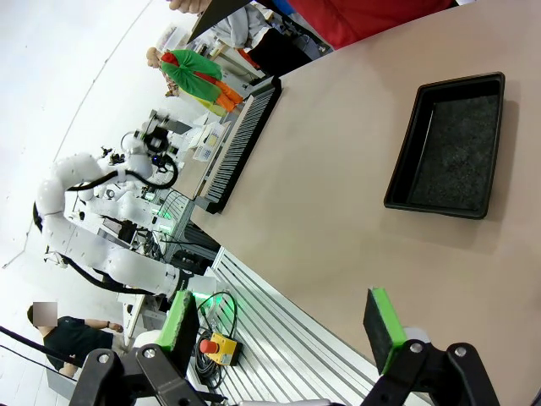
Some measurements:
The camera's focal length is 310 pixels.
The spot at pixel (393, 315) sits 4.2 in from the camera.
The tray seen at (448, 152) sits 12.7 in from the camera.
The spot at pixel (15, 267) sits 138.8 in from the camera.
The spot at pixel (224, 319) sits 36.7 in from the camera.
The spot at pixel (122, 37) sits 173.7 in from the camera.
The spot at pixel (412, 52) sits 18.0 in from the camera.
